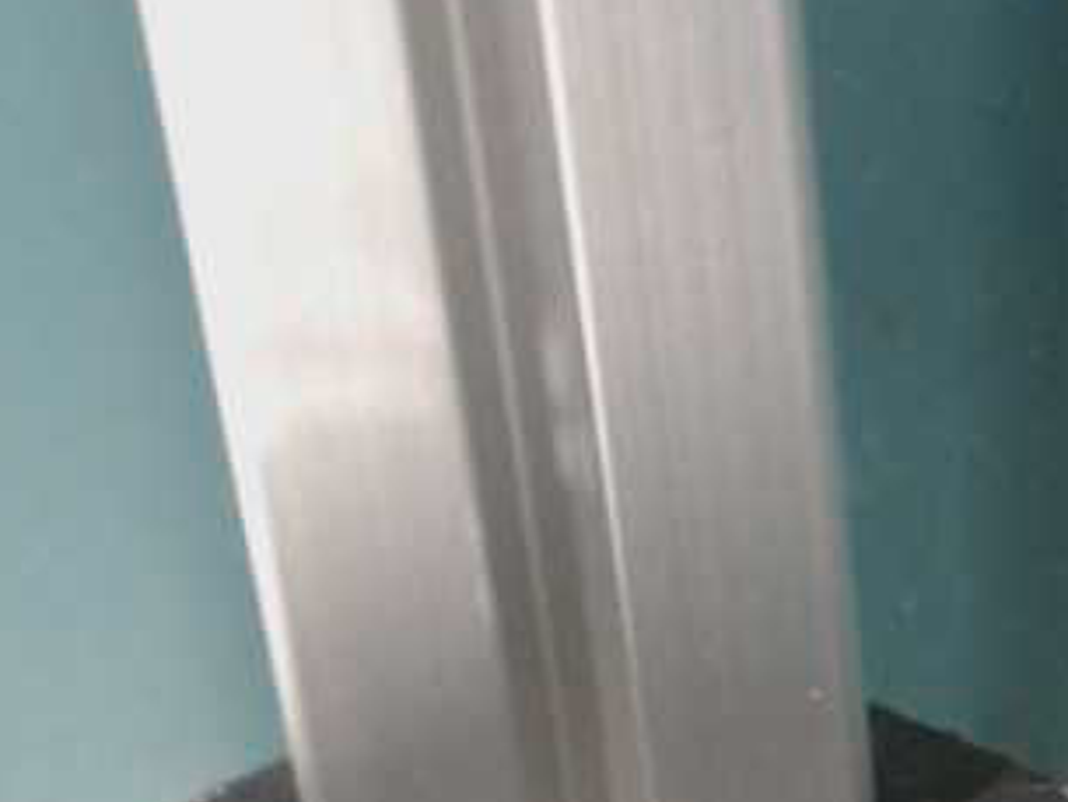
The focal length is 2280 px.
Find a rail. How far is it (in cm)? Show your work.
Pixel: (537, 635)
Endpoints: (268, 628), (847, 573)
Size in the image = sqrt((847 - 268)^2 + (628 - 573)^2) = 582 px
Actual size: about 2.9 cm
Depth = focal length * actual size / size in the image = 2280 * 2.9 / 582 = 11.4 cm
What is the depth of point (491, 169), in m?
0.108
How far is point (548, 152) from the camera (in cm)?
10.8
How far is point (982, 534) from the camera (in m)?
0.196
